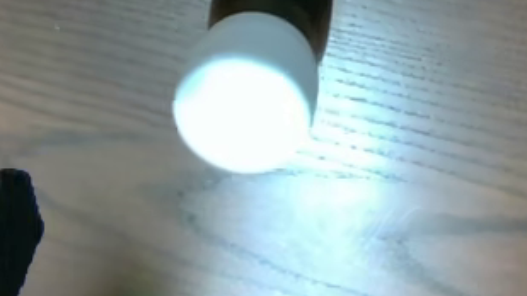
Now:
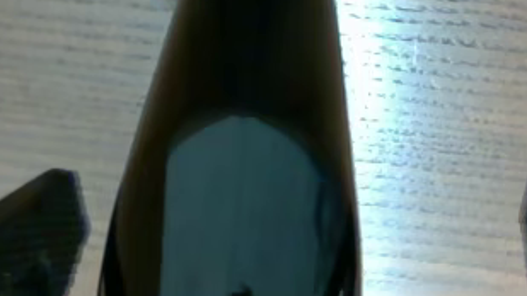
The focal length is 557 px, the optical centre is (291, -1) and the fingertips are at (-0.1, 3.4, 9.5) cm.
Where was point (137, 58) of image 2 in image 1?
out of view
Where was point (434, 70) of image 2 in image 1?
out of view
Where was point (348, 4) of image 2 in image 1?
out of view
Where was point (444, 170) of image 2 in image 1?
[405, 73]
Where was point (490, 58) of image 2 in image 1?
out of view
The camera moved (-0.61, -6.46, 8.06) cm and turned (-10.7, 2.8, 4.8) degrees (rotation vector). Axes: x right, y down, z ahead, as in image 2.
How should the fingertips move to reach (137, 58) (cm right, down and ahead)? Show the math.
In image 1: out of view, so can't triangulate
Depth ≈ 13.4 cm
Right of the camera = (x - centre x) · depth / focal length = (137 - 291) · 13.4 / 557 = -3.7 cm
Down from the camera = (y - centre y) · depth / focal length = (58 - (-1)) · 13.4 / 557 = 1.4 cm
From the fingertips = (right, down, depth) - fingertips = (-3.7, 1.4, 13.4) - (-0.1, 3.4, 9.5) = (-3.6, -2.0, 3.9) cm
Is that point where the fingertips would close? no
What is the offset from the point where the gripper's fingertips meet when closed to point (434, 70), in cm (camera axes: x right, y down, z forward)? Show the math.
In image 1: out of view, so can't triangulate
Depth ≈ 13.5 cm
Right of the camera = (x - centre x) · depth / focal length = (434 - 291) · 13.5 / 557 = 3.5 cm
Down from the camera = (y - centre y) · depth / focal length = (70 - (-1)) · 13.5 / 557 = 1.7 cm
From the fingertips = (right, down, depth) - fingertips = (3.5, 1.7, 13.5) - (-0.1, 3.4, 9.5) = (3.6, -1.7, 4.0) cm
Is that point where the fingertips would close? no
